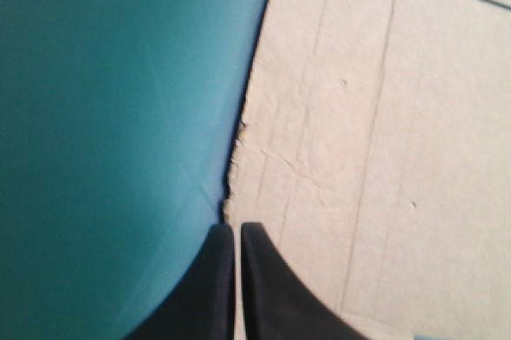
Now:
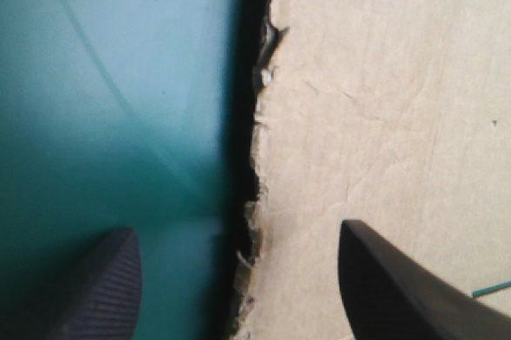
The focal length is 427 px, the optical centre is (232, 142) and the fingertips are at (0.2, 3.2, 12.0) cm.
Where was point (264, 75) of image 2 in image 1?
[237, 142]
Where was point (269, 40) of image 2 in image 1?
[240, 128]
